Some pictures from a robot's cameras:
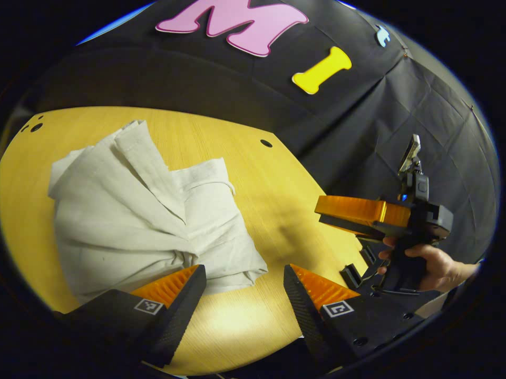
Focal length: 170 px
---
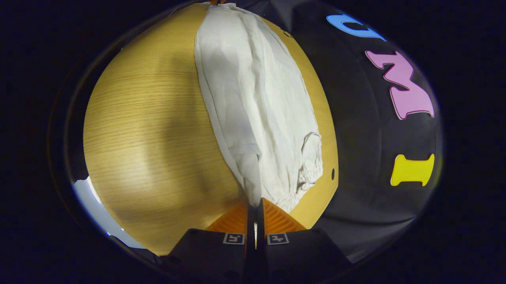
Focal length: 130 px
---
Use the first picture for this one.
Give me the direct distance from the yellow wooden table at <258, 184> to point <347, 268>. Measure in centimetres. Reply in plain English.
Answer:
I get 33.0 centimetres.
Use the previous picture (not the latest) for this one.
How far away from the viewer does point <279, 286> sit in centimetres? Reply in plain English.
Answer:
Close to 24.5 centimetres.
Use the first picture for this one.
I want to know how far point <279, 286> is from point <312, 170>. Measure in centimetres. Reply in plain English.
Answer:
Close to 76.2 centimetres.
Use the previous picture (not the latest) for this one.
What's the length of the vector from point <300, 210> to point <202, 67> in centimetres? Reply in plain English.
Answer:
Just about 52.7 centimetres.
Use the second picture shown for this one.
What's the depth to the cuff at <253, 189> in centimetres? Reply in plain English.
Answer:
Looks like 14.1 centimetres.
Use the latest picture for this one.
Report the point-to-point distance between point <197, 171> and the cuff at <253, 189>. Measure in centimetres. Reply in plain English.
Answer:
Around 6.8 centimetres, point to point.
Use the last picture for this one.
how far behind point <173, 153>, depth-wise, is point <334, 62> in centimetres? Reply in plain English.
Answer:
It's 28.2 centimetres deeper.
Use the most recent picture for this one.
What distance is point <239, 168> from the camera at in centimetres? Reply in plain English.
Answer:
Maybe 14.2 centimetres.
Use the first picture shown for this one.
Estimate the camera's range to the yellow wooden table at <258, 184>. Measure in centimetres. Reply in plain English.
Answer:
Somewhere near 42.4 centimetres.
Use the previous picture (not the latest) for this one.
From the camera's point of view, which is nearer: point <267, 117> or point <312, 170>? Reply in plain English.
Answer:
Looks like point <267, 117>.
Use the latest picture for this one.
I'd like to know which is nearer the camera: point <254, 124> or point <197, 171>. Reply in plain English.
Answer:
Point <197, 171>, by the look of it.
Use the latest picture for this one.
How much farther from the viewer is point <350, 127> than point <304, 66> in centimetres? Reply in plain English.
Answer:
Roughly 6.0 centimetres.
